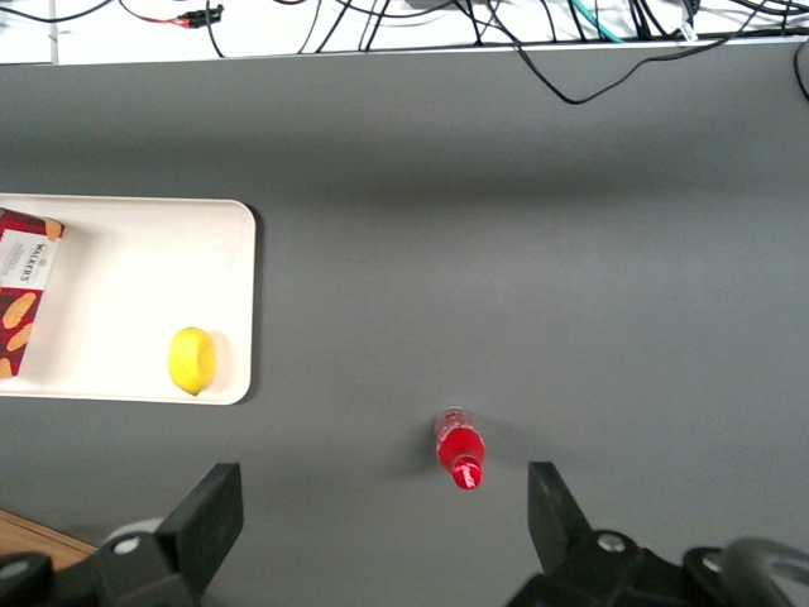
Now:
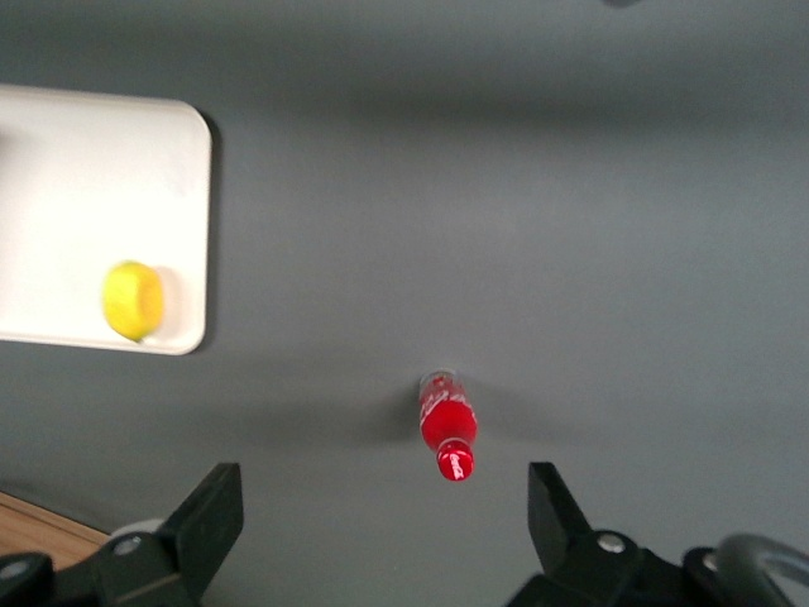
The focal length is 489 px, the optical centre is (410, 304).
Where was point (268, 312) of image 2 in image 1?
[303, 365]
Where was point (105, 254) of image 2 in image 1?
[168, 323]
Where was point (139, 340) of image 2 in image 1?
[196, 394]
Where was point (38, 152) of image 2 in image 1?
[118, 244]
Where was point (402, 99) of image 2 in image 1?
[407, 187]
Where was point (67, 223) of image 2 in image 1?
[138, 299]
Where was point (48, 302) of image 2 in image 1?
[120, 366]
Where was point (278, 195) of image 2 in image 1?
[310, 268]
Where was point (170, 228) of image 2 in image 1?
[221, 299]
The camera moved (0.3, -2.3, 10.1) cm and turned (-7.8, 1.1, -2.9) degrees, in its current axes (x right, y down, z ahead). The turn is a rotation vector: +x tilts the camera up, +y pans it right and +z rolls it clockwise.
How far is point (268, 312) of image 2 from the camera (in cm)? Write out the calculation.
Same point in image 1: (303, 365)
Lens distortion: small
Without the rotation = (303, 365) rotated by (7.8, -1.1, 2.9) degrees = (293, 293)
Shift in x = 293 - 268 = 25 px
Pixels from centre = 293 - 410 = -117 px
Depth = (focal length * move right - pixels from centre * move ahead) / shift = (489 * 0.3 - (-117) * 10.1) / 25 = (146.7 - (-1181.7)) / 25 = 1328.4 / 25 = 53.1 cm
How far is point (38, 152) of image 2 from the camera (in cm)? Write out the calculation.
Same point in image 1: (118, 244)
Lens distortion: small
Without the rotation = (118, 244) rotated by (7.8, -1.1, 2.9) degrees = (102, 158)
Shift in x = 102 - 38 = 64 px
Pixels from centre = 102 - 410 = -308 px
Depth = (focal length * move right - pixels from centre * move ahead) / shift = (489 * 0.3 - (-308) * 10.1) / 64 = (146.7 - (-3110.8)) / 64 = 3257.5 / 64 = 50.9 cm
